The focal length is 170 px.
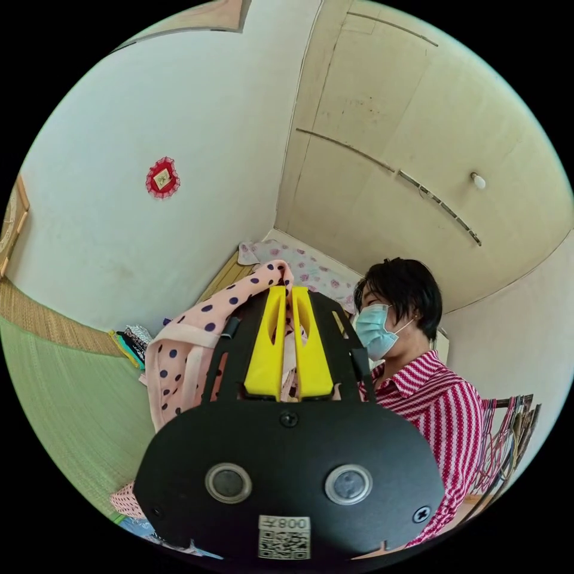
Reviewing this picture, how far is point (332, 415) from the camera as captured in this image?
48mm
